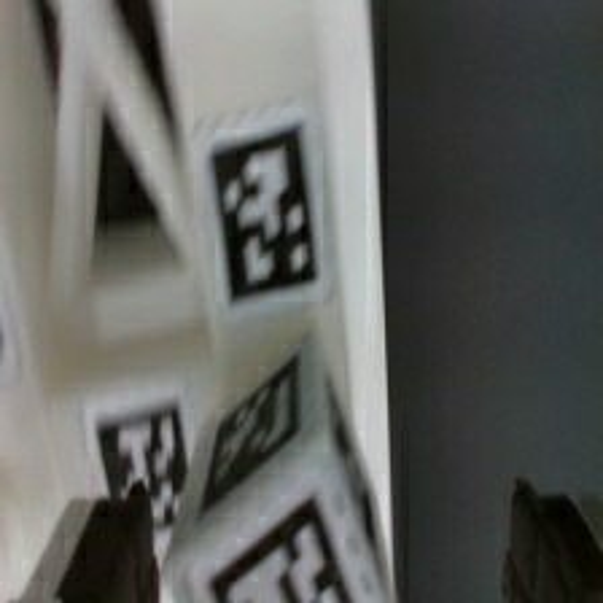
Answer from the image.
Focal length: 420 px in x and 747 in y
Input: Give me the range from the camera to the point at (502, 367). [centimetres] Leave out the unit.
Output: 20.8
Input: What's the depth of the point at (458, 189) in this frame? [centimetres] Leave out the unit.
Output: 19.0
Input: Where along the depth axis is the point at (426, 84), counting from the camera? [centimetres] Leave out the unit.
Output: 18.2
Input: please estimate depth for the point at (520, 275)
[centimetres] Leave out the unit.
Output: 19.8
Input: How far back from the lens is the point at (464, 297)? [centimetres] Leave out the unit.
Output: 20.0
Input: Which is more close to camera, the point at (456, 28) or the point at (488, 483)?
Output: point at (456, 28)
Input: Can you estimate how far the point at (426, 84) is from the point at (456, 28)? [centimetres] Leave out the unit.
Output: 1.7
